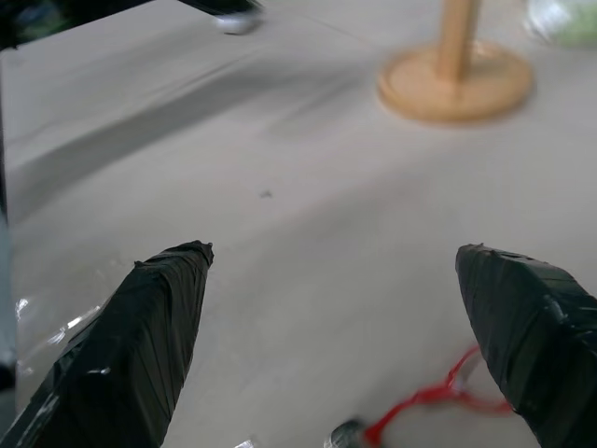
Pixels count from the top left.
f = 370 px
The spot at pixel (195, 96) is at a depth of 39 cm.
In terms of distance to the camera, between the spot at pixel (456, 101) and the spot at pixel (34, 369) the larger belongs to the spot at pixel (456, 101).
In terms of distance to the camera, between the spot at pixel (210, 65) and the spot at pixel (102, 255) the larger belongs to the spot at pixel (210, 65).
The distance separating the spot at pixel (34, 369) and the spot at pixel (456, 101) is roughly 36 cm.
